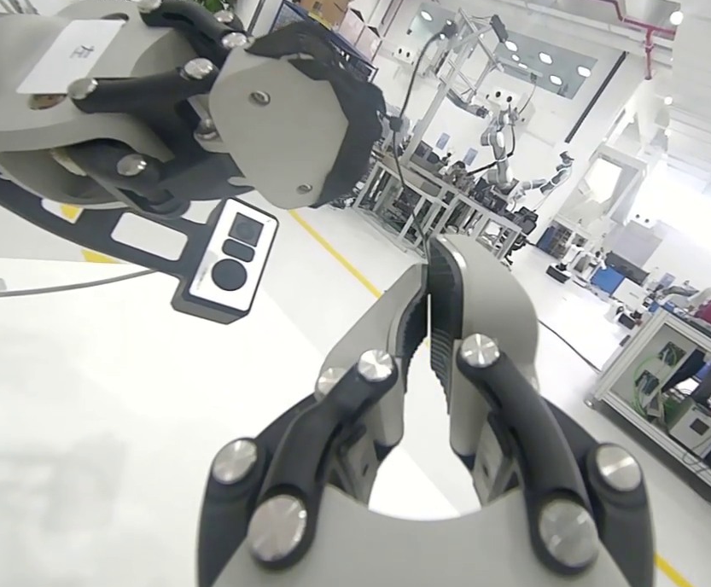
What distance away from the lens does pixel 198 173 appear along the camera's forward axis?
13.1cm

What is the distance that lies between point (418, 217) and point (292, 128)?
156.14 inches

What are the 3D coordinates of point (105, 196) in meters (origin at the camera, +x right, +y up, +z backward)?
(-0.086, 0.036, -0.152)

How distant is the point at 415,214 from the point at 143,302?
11.246 feet

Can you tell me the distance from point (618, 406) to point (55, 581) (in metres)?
3.040

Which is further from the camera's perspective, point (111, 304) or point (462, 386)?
point (111, 304)

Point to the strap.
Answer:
(405, 181)

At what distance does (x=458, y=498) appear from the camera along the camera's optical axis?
143.3 centimetres

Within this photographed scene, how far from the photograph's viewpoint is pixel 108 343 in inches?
16.67

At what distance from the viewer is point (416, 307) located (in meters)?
0.104

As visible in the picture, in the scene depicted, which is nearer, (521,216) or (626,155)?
(521,216)

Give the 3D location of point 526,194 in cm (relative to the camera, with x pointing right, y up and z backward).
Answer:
(191.1, 111.2, -387.0)

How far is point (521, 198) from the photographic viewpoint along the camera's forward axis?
150.57 inches

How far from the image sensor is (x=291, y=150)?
13.0 cm

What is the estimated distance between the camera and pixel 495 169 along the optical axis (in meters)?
3.554

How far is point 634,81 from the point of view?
4.995 metres

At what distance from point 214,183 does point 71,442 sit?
28.9cm

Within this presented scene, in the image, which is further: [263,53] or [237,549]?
[263,53]
